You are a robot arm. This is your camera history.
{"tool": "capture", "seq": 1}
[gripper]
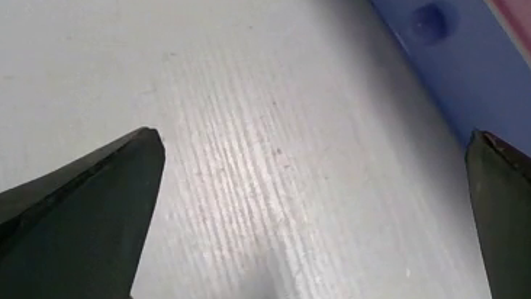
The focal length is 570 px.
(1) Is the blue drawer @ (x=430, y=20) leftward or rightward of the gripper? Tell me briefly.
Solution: That's right.
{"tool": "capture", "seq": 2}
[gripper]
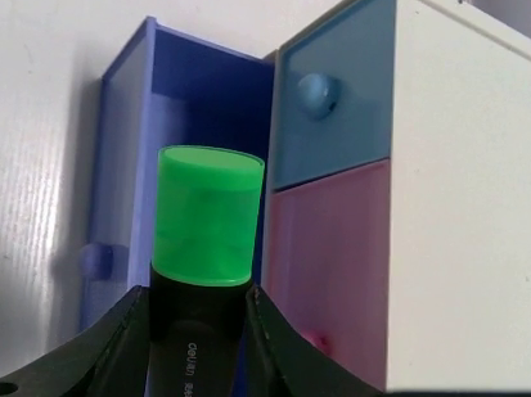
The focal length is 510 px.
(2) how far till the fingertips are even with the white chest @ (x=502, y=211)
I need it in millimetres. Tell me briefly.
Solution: Roughly 64 millimetres.
